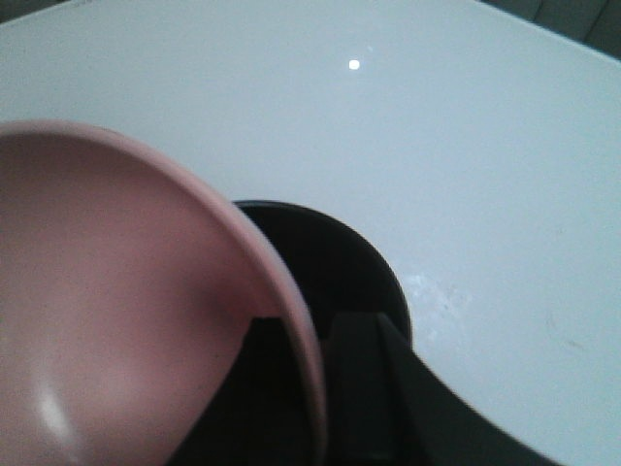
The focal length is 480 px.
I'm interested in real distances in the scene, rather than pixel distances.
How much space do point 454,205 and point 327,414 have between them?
0.354 meters

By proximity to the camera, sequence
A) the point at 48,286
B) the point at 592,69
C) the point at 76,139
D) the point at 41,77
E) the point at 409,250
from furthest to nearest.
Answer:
the point at 592,69
the point at 41,77
the point at 409,250
the point at 48,286
the point at 76,139

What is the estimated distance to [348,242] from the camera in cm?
30.3

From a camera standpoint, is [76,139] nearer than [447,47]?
Yes

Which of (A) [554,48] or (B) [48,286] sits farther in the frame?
(A) [554,48]

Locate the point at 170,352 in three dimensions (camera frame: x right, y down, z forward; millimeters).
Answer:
(-45, 43, 157)

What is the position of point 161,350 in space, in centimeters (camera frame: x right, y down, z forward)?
(-4.8, 4.2, 15.7)

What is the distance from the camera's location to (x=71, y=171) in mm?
125

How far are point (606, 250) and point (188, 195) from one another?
1.255 ft

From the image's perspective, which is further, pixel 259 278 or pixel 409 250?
pixel 409 250

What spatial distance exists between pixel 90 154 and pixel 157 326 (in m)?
0.062

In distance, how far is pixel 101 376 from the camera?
0.507 ft

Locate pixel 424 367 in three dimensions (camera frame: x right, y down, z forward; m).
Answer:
(0.023, 0.028, 0.092)

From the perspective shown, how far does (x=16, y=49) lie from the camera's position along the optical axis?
541 mm

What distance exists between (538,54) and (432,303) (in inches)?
15.23

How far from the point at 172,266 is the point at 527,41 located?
0.594m

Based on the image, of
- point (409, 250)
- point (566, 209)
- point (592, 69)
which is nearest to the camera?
point (409, 250)

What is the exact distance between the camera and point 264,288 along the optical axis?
0.488 feet

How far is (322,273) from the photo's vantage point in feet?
1.121

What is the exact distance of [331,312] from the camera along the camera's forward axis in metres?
0.345

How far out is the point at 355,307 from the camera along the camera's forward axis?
33.4cm

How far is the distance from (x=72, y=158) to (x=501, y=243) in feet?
1.154

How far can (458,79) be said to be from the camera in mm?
540
